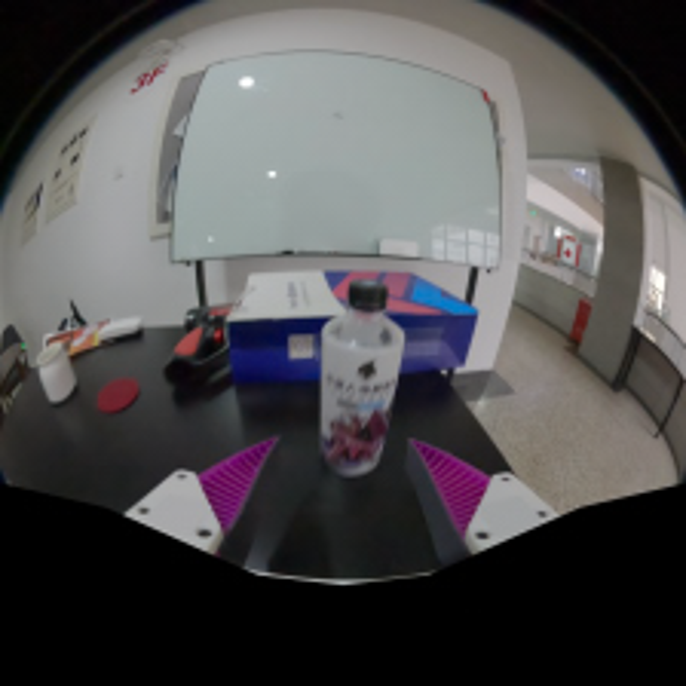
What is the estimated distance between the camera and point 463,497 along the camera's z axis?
0.09 metres

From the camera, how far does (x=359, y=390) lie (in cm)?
20.4

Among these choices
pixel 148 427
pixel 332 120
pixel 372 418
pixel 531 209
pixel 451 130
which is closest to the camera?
pixel 372 418

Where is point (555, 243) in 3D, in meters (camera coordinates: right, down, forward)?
(4.042, -1.878, 3.579)

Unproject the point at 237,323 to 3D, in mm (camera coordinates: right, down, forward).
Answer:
(-148, -27, 354)

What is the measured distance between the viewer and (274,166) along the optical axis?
27.15 inches

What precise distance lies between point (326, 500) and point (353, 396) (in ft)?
0.38

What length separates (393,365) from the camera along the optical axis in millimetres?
207

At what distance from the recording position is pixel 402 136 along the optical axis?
701 millimetres

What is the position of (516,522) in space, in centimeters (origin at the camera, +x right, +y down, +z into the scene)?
(6.1, 6.3, 6.1)

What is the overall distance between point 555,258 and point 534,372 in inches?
129.04

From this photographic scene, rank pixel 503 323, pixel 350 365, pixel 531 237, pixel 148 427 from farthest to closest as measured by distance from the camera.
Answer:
pixel 531 237 > pixel 503 323 > pixel 148 427 > pixel 350 365

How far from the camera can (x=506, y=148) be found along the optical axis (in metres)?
1.01

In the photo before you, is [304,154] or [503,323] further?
[503,323]

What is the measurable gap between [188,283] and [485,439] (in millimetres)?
1396

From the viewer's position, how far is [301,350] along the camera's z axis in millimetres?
393

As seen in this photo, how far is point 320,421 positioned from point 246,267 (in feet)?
3.50

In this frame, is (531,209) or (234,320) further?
(531,209)

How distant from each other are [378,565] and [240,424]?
23.2cm

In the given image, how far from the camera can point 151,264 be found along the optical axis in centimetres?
110.0

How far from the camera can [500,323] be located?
5.270ft

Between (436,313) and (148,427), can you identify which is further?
(436,313)

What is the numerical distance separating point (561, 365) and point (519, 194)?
2009mm
